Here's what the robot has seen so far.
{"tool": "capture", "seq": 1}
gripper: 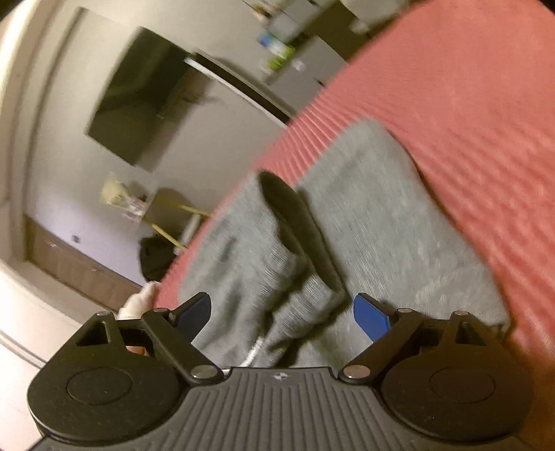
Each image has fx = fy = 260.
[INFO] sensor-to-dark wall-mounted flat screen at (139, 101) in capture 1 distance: 1.54 meters
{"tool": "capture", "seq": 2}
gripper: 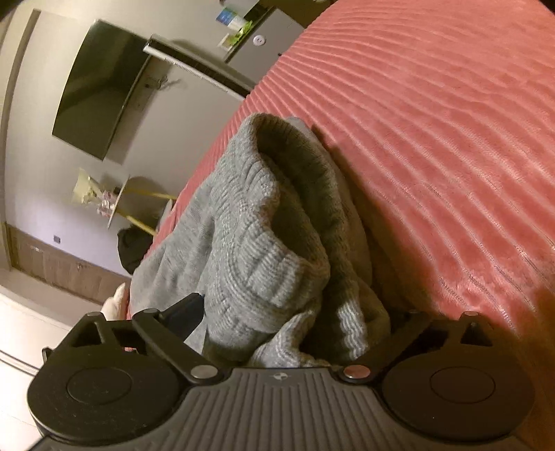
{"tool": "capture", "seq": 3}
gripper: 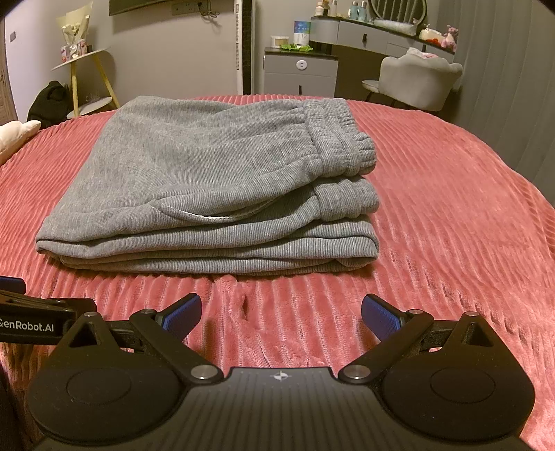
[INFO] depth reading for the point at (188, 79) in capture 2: 1.52 meters
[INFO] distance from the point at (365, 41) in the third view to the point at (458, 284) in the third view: 1.51 meters
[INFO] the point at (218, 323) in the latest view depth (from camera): 0.16 meters
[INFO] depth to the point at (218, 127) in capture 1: 1.83 meters
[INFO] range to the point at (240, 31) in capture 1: 1.34 meters
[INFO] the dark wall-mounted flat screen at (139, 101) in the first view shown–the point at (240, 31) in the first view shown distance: 0.88 meters
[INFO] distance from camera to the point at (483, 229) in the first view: 0.13 meters
